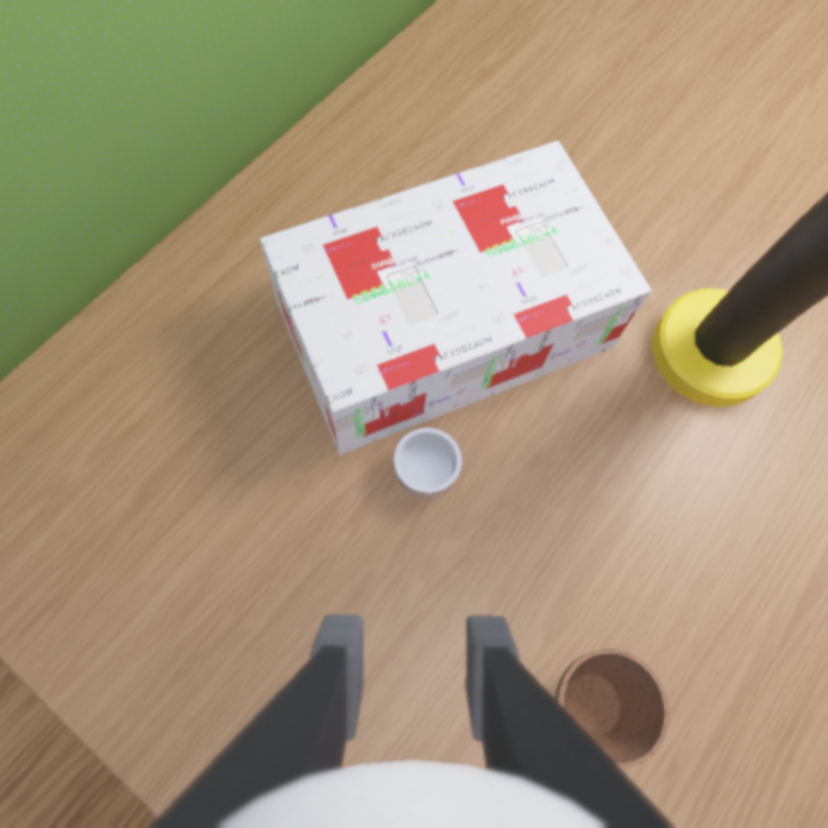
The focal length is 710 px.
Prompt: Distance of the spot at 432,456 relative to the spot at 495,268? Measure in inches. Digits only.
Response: 5.3

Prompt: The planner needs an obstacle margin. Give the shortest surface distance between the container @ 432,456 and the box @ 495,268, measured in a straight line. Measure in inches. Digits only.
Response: 0.5

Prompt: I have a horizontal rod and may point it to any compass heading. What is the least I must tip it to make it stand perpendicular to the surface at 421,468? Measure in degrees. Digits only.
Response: 90

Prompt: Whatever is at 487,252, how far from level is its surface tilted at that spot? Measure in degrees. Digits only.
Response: 0

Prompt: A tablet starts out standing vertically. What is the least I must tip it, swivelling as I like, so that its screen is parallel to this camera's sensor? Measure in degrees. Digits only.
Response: 69

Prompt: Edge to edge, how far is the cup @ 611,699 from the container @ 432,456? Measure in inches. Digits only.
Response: 5.1

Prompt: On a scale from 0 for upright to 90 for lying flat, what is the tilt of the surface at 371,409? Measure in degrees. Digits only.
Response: 0

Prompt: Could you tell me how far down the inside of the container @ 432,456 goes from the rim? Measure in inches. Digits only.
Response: 0.8

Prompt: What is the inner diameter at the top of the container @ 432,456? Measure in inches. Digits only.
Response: 1.5

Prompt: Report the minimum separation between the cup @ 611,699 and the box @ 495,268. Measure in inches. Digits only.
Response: 7.1

